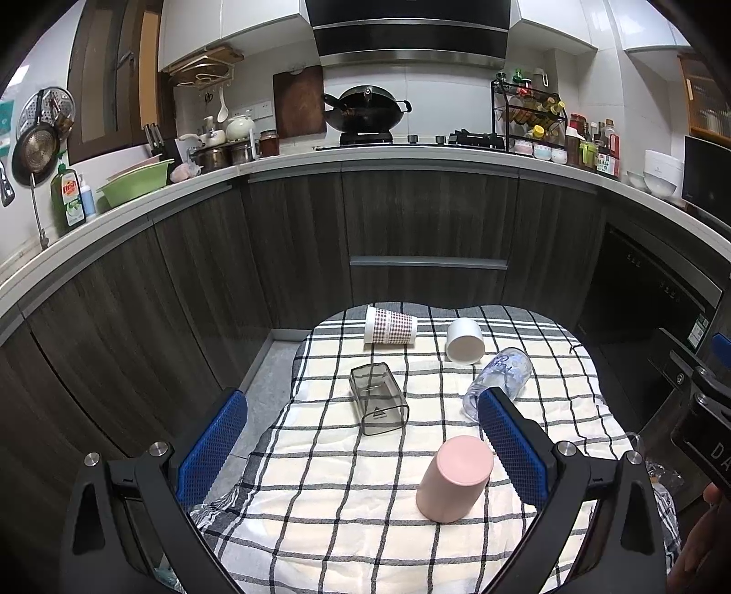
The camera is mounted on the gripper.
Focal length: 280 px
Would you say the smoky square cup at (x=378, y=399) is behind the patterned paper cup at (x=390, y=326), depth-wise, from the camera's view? no
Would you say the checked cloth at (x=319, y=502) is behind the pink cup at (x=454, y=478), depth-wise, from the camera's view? yes
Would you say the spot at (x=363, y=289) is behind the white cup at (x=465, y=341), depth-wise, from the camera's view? yes
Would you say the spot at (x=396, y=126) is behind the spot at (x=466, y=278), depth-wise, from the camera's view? yes
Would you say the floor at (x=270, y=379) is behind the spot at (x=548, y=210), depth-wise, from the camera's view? yes
